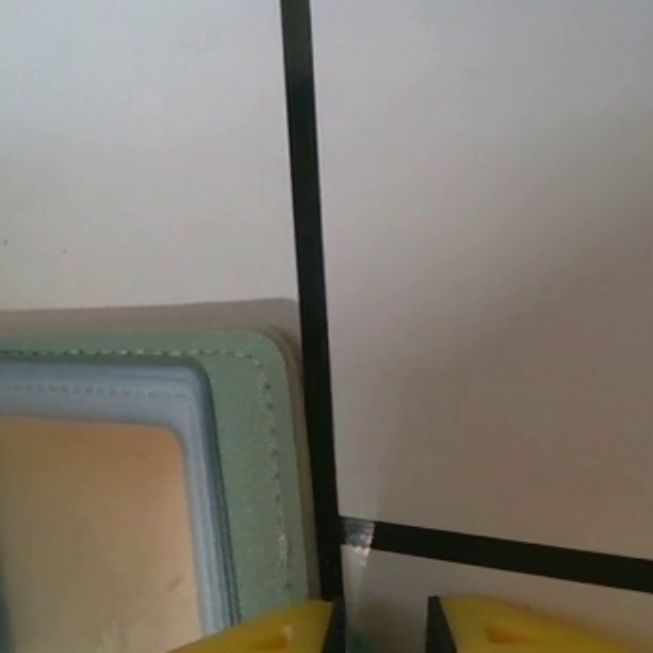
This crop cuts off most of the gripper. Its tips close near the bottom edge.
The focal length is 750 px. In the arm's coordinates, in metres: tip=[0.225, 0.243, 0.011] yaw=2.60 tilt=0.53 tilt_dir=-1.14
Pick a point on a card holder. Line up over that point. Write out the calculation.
Card holder: pixel (251, 470)
Where the gripper would land: (400, 625)
Gap right in the image ≈ -0.020 m
Gap up in the image ≈ 0.020 m
Image right, in the arm's axes = (cos(yaw), sin(yaw)) = (cos(2.60), sin(2.60)) = (-0.857, 0.516)
Image up, in the arm's axes = (-sin(yaw), cos(yaw)) = (-0.516, -0.857)
Move = gap right × image right + gap up × image up = -0.020 × (-0.857, 0.516) + 0.020 × (-0.516, -0.857) = (0.007, -0.027) m
Goal = tip + move = (0.225, 0.243) + (0.007, -0.027) = (0.232, 0.216) m
Length of the move = √(0.007² + (-0.027)²) = 0.028 m
Lined up already (within 0.02 m)? 0.028 ≥ 0.02, so no
